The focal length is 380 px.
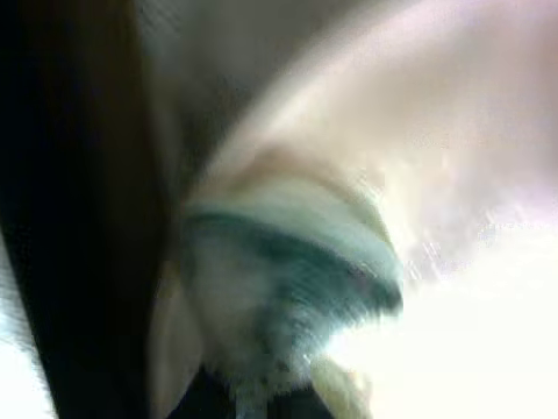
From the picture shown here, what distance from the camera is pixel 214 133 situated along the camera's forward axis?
0.086 meters

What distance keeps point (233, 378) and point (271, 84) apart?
6.2 cm

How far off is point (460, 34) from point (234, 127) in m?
0.056

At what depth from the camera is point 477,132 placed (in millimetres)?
92

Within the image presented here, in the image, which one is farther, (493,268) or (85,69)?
(493,268)

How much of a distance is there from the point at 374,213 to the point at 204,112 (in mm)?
47

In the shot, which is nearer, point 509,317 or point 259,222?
point 259,222

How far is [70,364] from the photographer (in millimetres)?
95

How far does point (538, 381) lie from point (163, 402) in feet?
0.350

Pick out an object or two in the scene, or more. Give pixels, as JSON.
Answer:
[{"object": "green sponge", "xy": [278, 291]}]

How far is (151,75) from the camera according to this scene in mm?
81

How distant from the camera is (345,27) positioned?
0.085 m

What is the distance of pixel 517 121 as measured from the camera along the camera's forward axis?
93 millimetres

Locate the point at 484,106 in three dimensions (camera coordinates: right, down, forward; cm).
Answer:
(4.8, -2.4, 9.1)

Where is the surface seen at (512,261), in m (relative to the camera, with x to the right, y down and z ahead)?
(0.060, 0.013, 0.100)

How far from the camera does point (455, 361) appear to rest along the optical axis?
106 mm

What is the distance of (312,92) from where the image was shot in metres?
0.087
